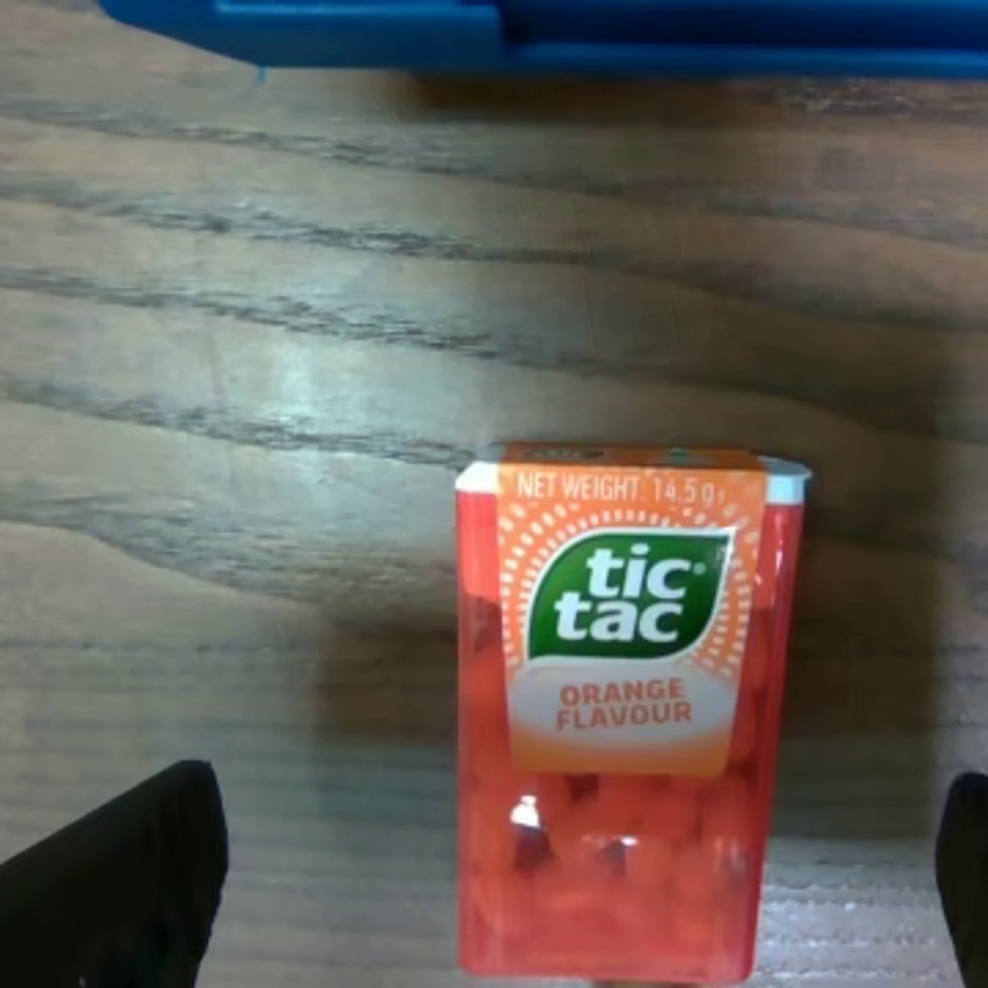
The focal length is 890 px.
Query: Report the distance the orange candy box at <635, 717> lies ahead of the fingertips along the gripper's heading. A rough figure will do.
Result: About 0.01 meters.
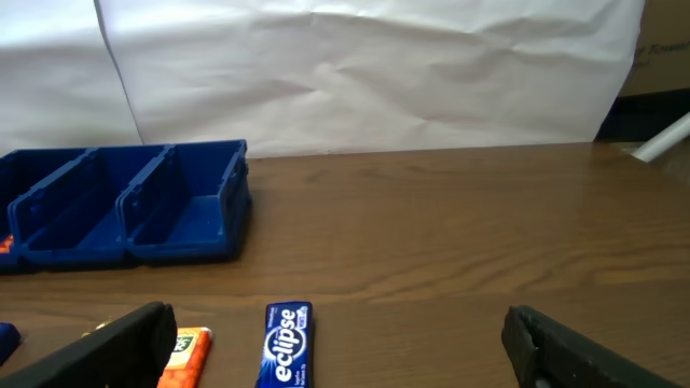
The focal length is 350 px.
Query: Report the distance the tray at <233, 194> lies ahead of the fingertips along the gripper's heading. A rough figure will do.
Result: About 0.27 meters.
